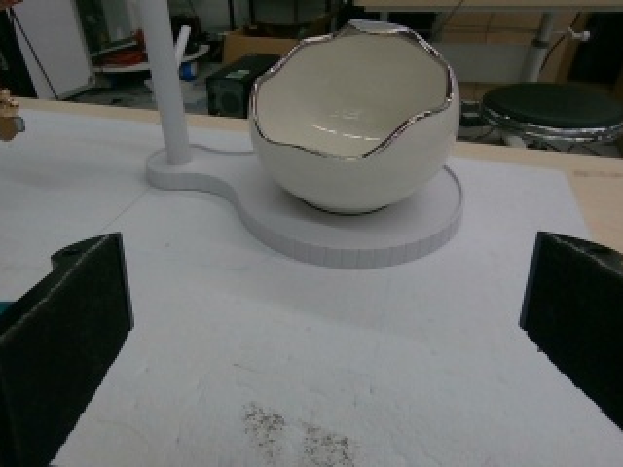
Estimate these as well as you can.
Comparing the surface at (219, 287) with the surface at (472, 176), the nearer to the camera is the surface at (219, 287).
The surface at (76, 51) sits 235.4 centimetres from the camera.
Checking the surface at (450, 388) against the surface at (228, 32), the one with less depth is the surface at (450, 388).
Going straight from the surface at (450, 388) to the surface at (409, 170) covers 11.7 centimetres.
